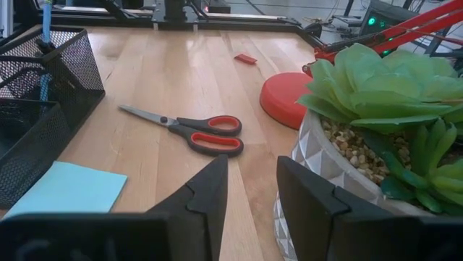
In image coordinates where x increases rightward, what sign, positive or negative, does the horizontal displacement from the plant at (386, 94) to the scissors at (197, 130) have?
Negative.
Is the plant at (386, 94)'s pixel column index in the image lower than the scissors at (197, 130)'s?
No.
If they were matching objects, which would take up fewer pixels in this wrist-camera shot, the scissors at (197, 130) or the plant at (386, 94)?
The scissors.
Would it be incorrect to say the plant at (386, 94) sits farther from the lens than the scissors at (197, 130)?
Yes.
